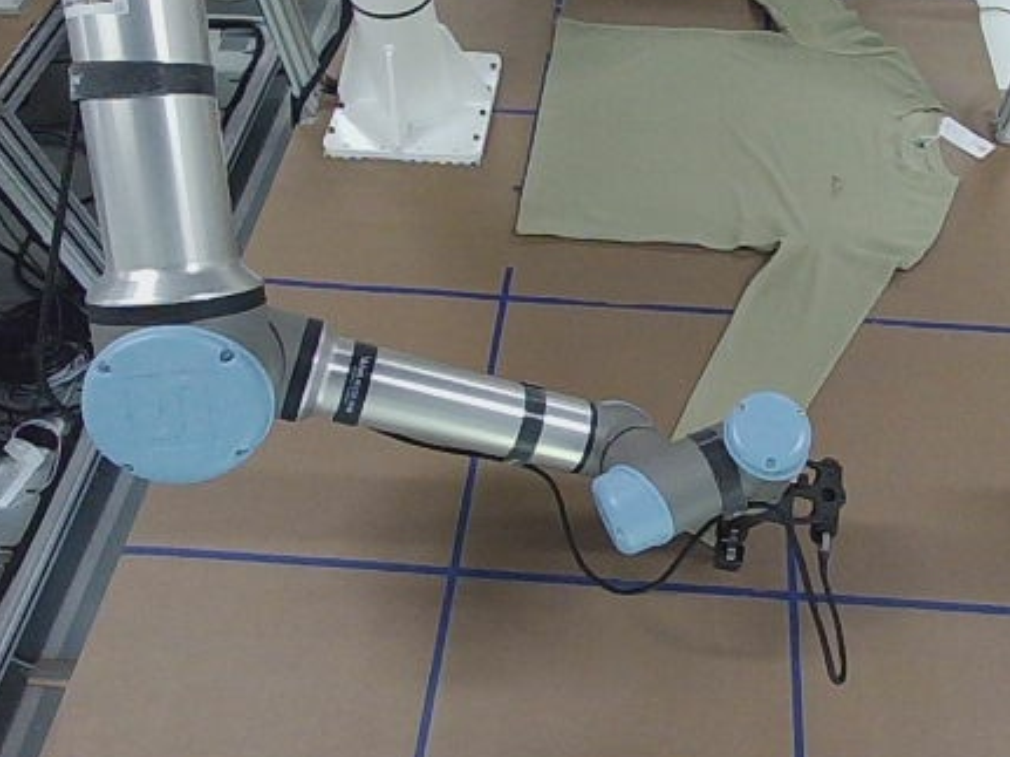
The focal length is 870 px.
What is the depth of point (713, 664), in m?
0.959
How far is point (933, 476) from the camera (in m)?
1.091
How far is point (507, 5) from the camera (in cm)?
165.1
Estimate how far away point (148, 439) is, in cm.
58.1
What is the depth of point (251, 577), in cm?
101.4
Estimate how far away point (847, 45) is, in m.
1.578
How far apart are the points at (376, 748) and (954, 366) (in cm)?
86.3
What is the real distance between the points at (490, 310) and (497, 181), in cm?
25.8
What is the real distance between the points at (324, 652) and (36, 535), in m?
1.195
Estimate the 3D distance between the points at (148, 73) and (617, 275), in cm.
78.1
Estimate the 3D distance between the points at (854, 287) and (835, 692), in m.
0.567
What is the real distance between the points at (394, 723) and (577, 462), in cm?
36.3
